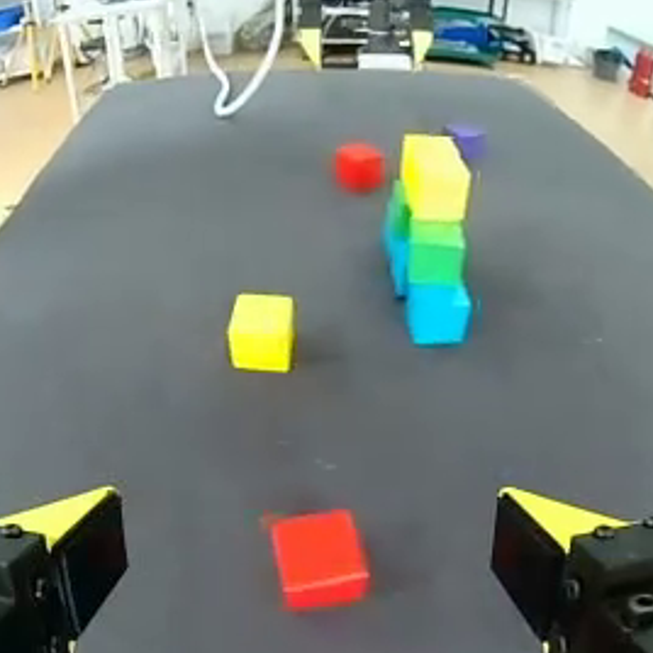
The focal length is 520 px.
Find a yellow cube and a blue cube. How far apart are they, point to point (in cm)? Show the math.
Yellow cube: at (259, 332), depth: about 26.7 cm
Blue cube: at (439, 308), depth: about 29.1 cm
Difference across the image: about 10.0 cm
Depth difference = 29.1 - 26.7 = 2.4 cm
Straight-line distance = sqrt(difference across the image^2 + depth difference^2) = sqrt(10.0^2 + 2.4^2) = 10.3 cm
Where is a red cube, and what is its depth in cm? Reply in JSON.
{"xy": [320, 554], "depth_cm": 17.7}
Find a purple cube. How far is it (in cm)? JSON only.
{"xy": [471, 137], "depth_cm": 48.5}
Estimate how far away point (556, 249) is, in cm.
38.6
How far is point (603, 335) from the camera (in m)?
0.314
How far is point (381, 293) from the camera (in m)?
0.340
